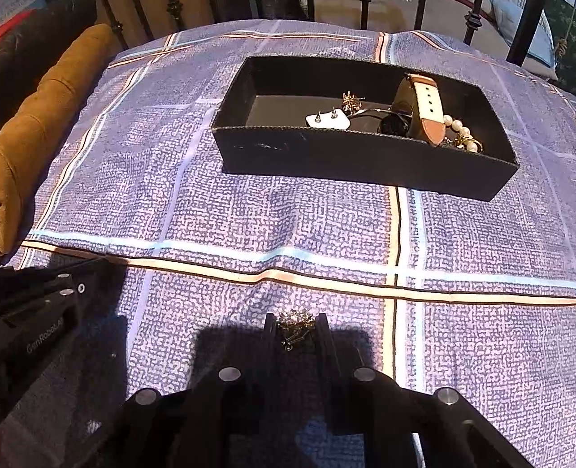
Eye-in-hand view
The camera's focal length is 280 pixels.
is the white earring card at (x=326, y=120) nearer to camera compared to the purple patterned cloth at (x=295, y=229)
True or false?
false

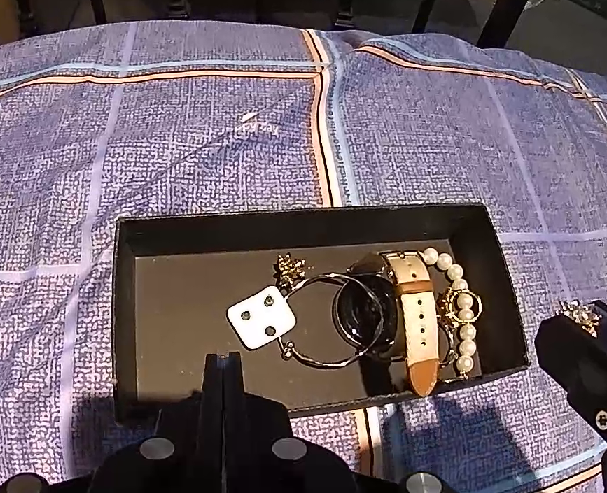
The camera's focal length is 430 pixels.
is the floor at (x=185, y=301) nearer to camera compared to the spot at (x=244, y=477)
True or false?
false

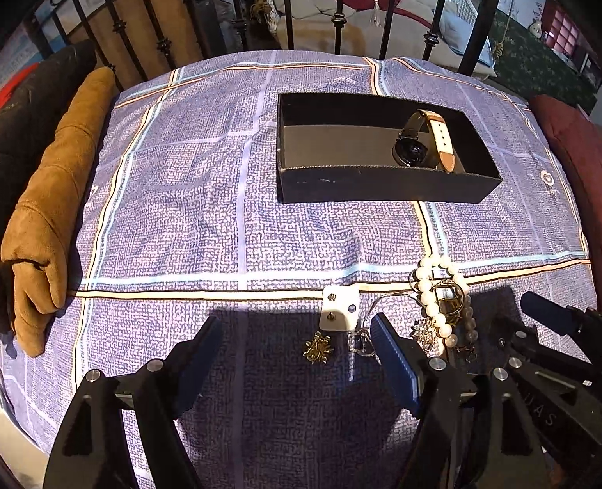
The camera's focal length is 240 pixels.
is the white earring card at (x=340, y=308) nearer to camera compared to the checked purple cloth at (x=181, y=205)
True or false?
true

